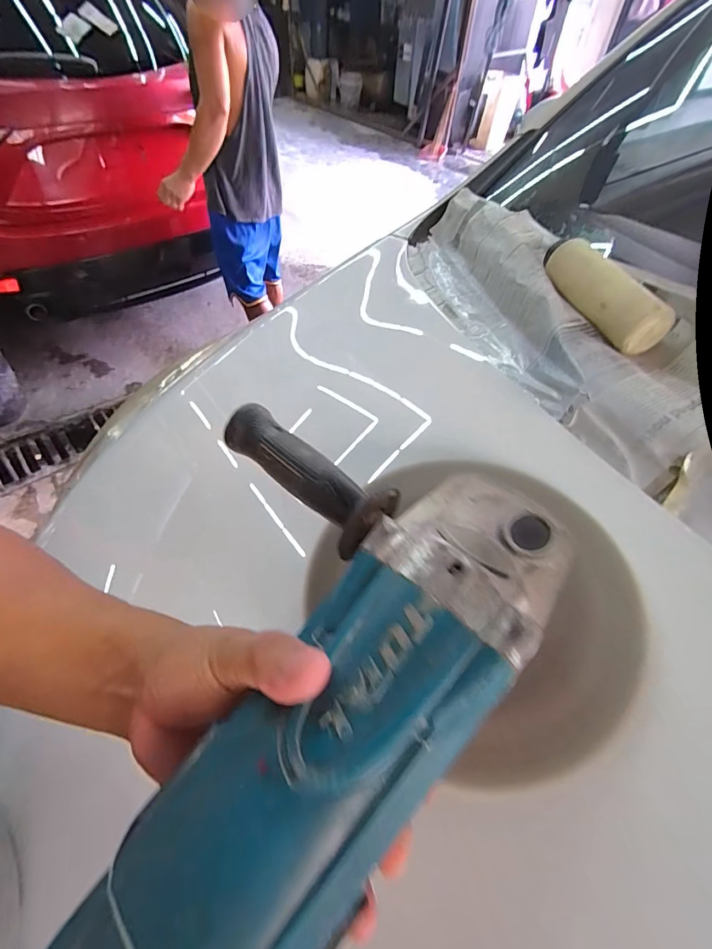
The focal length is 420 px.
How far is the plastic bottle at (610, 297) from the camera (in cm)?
46.2
